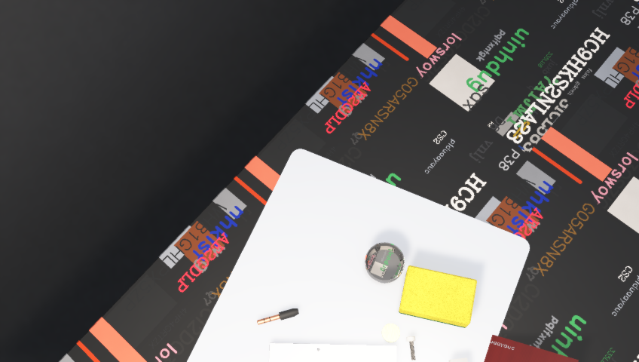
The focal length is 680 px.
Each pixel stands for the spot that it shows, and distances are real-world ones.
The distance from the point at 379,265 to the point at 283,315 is 14.0 cm.
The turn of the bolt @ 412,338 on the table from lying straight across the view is 85°.
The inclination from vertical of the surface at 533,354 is 66°.
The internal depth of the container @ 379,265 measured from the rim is 2.4 cm.
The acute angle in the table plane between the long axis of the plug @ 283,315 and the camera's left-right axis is 15°.
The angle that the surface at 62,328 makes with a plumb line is 0°.
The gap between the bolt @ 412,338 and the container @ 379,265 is 7.1 cm.
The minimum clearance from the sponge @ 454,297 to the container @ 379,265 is 0.4 cm.
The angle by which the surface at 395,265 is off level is 0°.
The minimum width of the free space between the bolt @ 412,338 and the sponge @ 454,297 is 2.5 cm.
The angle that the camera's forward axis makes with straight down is 20°.
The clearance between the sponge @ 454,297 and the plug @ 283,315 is 12.8 cm.
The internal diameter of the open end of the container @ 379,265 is 4.8 cm.
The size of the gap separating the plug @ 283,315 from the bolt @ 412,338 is 13.9 cm.
